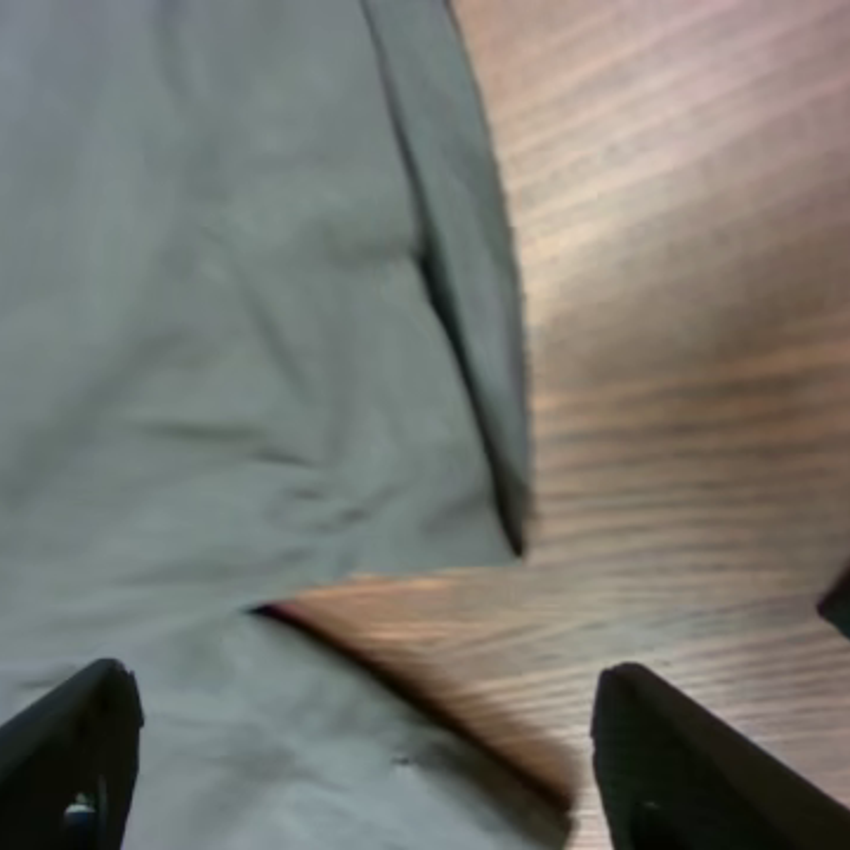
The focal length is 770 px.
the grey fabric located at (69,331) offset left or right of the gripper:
0.111 m left
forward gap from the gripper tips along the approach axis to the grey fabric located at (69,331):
0.201 m
